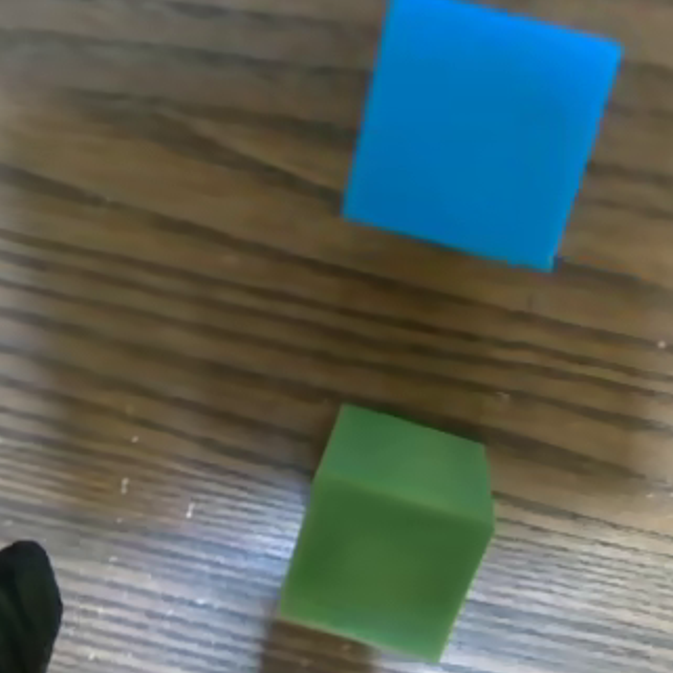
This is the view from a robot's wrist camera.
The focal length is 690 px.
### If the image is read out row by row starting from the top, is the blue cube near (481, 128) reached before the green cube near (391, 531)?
Yes.

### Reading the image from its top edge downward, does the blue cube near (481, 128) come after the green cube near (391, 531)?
No.

